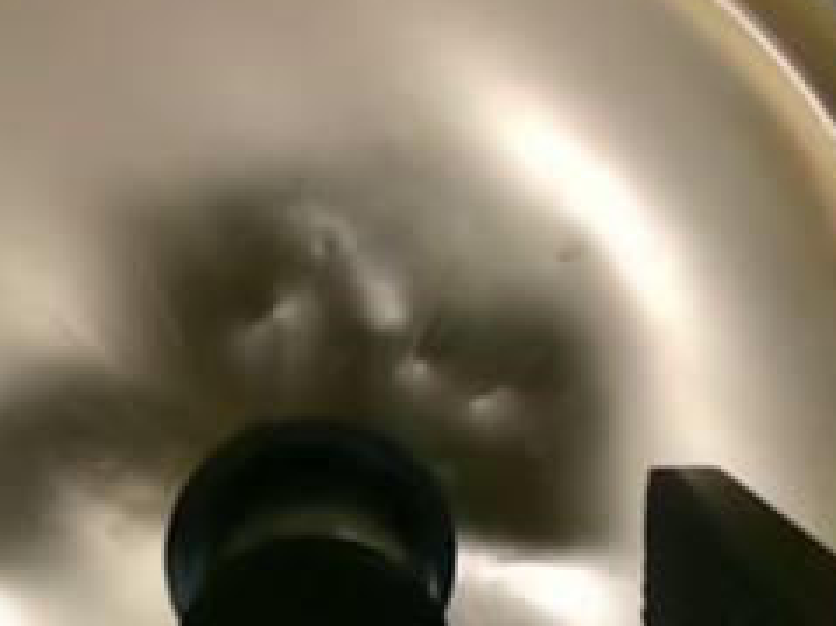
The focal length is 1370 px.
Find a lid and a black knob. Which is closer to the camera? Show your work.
Lid: at (211, 40), depth ≈ 13.4 cm
Black knob: at (309, 536), depth ≈ 11.4 cm
Compare the depths: 11.4 < 13.4
Closer to the camera: black knob
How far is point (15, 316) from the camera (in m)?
0.135
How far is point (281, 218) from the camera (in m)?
0.135
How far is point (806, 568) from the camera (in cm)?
9.2
